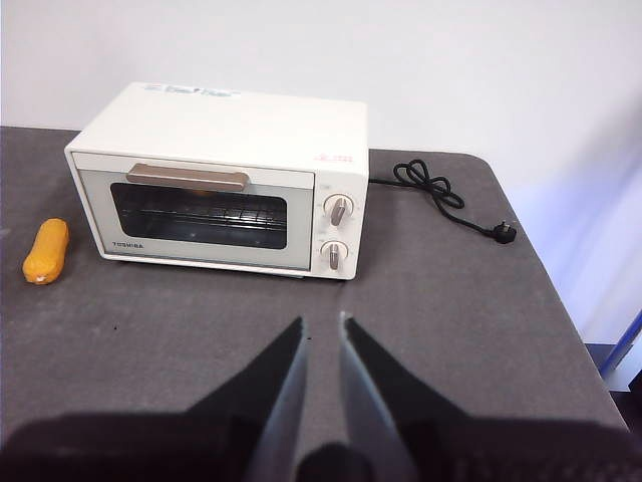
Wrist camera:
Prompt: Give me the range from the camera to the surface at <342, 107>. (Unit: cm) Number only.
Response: 67.4

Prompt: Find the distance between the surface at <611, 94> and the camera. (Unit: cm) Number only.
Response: 95.5

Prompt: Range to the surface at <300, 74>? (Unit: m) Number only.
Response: 0.910

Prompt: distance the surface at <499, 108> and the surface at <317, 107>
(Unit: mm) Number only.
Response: 491

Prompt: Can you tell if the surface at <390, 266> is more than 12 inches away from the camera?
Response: yes

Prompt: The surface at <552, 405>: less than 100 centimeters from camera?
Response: yes

